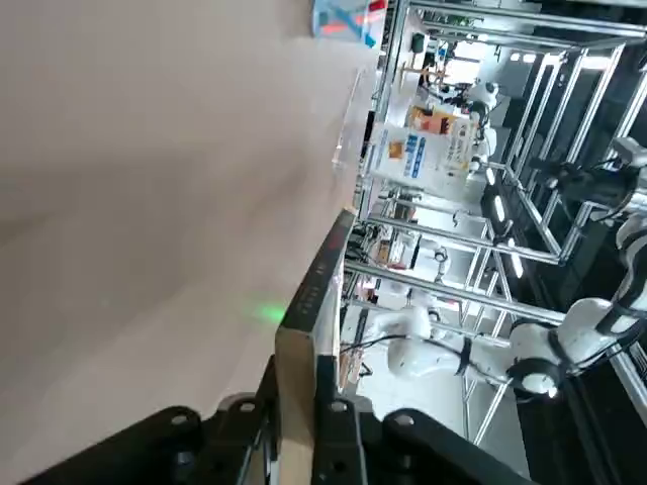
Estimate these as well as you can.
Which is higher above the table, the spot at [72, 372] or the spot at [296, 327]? the spot at [296, 327]
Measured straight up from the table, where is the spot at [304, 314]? ~0.230 meters
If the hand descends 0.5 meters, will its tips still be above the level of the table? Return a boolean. false
